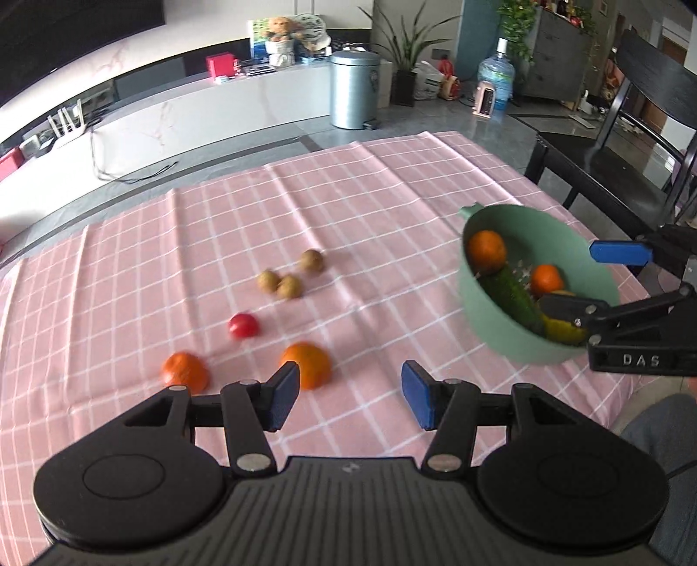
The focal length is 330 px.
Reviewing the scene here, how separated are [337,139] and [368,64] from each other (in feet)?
1.37

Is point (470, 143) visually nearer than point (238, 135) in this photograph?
Yes

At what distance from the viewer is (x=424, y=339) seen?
0.33 m

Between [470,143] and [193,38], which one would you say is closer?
[470,143]

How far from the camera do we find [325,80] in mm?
1488

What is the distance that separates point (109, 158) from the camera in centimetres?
117.2

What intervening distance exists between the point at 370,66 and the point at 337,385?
1537mm

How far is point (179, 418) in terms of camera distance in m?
0.07

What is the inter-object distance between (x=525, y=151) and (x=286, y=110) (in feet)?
4.58

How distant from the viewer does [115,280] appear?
1.174 ft

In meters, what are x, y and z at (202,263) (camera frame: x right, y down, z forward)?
(-0.186, -0.035, 0.380)

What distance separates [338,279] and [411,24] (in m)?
2.12

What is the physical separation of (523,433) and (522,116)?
9.139ft

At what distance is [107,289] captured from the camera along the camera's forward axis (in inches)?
13.69

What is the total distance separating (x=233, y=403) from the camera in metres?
0.09

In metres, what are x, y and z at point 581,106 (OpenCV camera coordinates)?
(2.632, -2.109, 2.550)

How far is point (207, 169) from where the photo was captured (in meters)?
1.29

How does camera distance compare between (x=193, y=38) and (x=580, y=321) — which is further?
(x=193, y=38)

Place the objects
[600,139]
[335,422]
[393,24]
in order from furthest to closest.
[393,24] > [600,139] > [335,422]

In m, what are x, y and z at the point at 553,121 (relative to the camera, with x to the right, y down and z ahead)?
(1.779, -1.484, 2.148)

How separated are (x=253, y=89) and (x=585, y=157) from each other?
1.47 metres

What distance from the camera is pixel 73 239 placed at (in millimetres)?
410

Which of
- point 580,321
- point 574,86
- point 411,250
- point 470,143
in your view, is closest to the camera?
point 580,321
